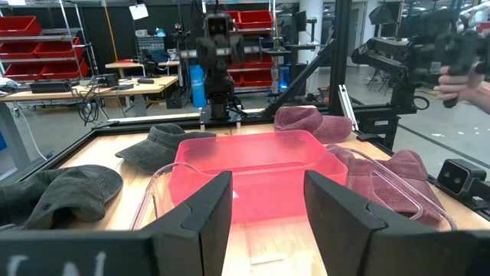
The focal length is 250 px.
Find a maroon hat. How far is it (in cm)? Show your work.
Location: (331, 127)
Edge pixels: (275, 113), (349, 134)
Size in pixels = √((349 − 275)² + (134 − 113)²) = 77 px
True size ≈ 19.6 cm
Distance = focal length × true size / size in pixels = 250 × 19.6 / 77 = 63.6 cm
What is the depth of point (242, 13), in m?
3.561
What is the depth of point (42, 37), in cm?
361.3
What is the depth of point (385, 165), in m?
0.424
